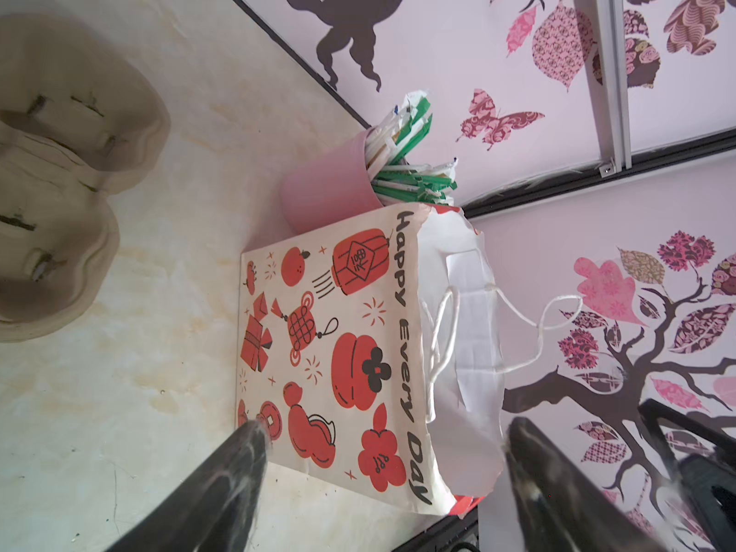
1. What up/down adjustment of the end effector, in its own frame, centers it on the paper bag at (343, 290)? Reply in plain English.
Shift 0.050 meters down.
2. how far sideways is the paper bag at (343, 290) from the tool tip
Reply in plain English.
For the paper bag: 0.032 meters to the left.
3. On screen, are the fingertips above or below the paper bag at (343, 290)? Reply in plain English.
The fingertips appear below the paper bag at (343, 290) in the picture.
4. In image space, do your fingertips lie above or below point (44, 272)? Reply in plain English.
In the image, the fingertips are below point (44, 272).
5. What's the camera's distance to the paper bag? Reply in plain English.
Approximately 0.265 meters.
